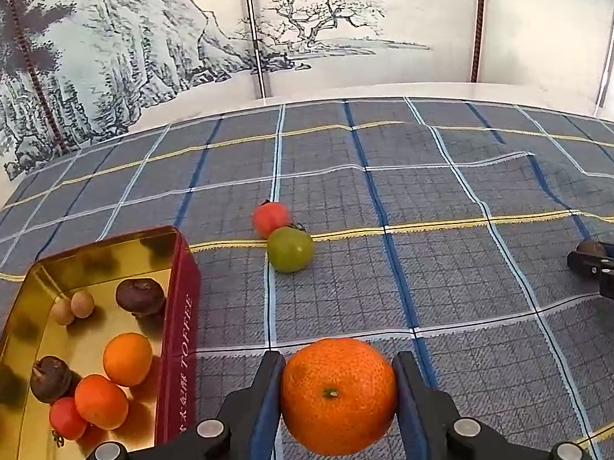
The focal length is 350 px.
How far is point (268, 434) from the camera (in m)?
0.082
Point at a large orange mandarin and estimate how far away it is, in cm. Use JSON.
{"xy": [336, 384], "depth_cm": 9.5}
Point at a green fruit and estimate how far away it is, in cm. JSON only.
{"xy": [289, 247], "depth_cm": 26.8}
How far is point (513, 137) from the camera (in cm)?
44.2
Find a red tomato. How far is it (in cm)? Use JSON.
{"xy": [66, 421], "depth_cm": 17.1}
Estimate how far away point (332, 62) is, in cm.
65.8
